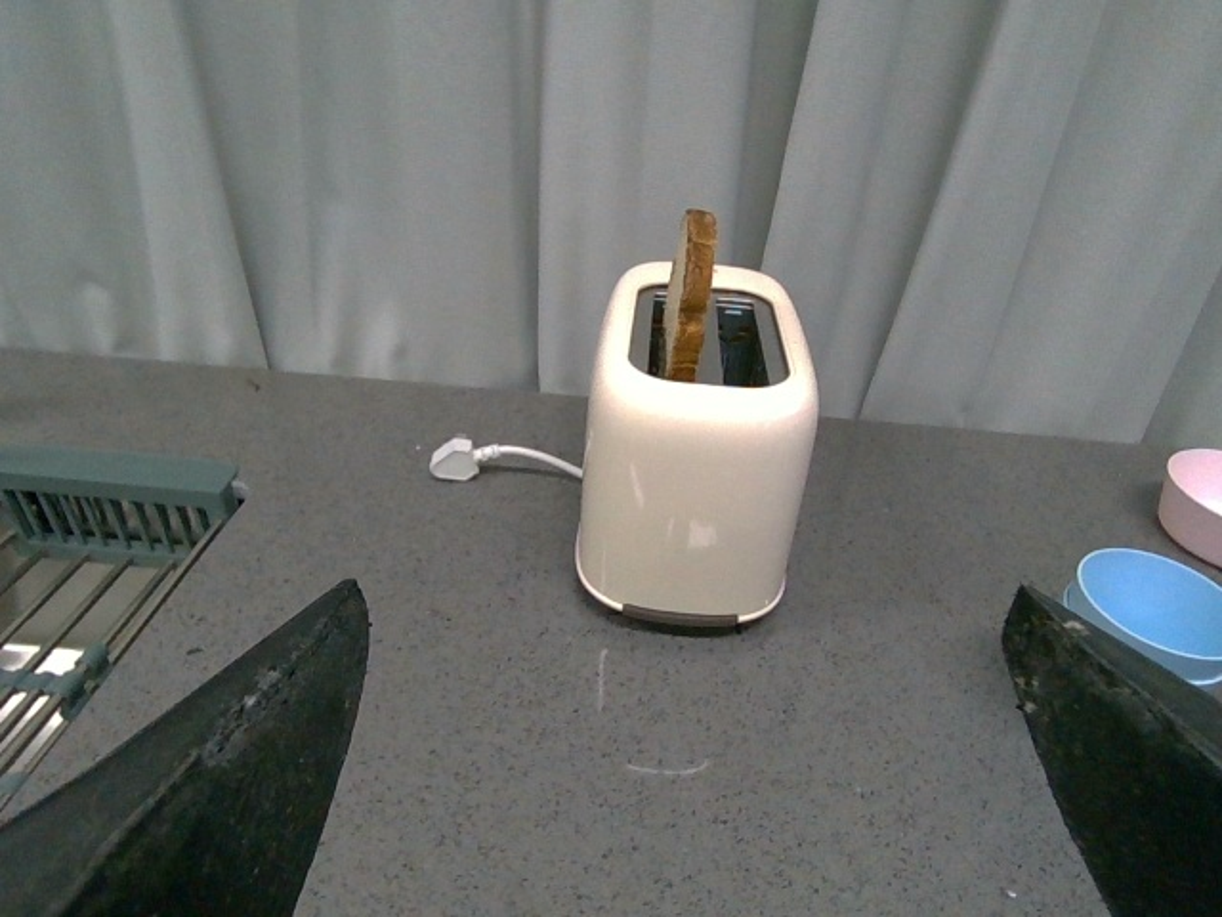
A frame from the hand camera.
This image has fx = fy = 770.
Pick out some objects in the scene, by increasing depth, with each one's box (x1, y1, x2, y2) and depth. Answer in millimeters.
- brown bread slice: [664, 210, 718, 382], 398 mm
- white toaster: [575, 262, 817, 627], 417 mm
- blue bowl: [1064, 548, 1222, 686], 427 mm
- pink cup: [1159, 449, 1222, 567], 569 mm
- green dish rack: [0, 445, 241, 810], 596 mm
- white power plug: [430, 436, 582, 481], 600 mm

